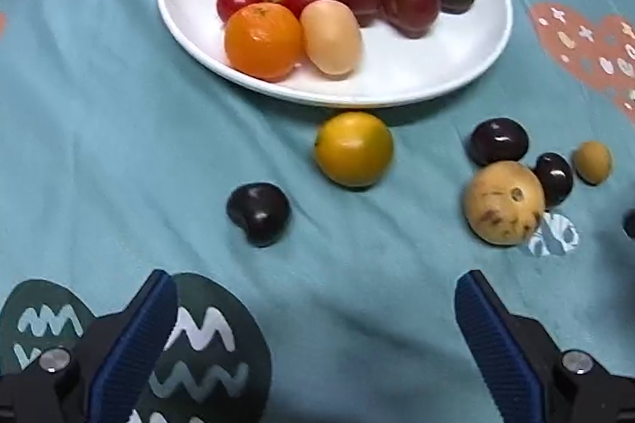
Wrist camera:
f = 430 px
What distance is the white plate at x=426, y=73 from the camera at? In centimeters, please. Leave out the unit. 26.7
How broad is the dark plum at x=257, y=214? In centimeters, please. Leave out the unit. 2.7
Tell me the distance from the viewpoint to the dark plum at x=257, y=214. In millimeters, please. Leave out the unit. 198
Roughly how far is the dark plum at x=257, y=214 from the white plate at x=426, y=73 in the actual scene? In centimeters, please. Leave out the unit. 14.5
